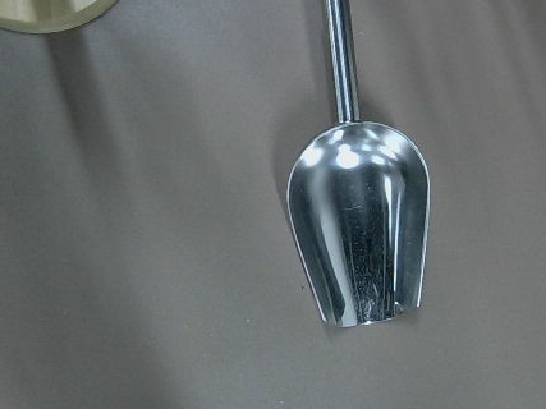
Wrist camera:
**What's the z-distance of the surface at [143, 90] from the camera? Round it.**
0.42 m.

**What's the z-distance of the surface at [530, 372] from the camera? Round it.**
0.44 m.

**What's the z-distance of the surface at [449, 235] from the camera? Round it.**
0.43 m.

**What's the z-distance of the surface at [120, 225] from the camera? Round it.**
0.42 m.

**What's the z-distance of the surface at [280, 377] from the camera? Round it.**
0.42 m.

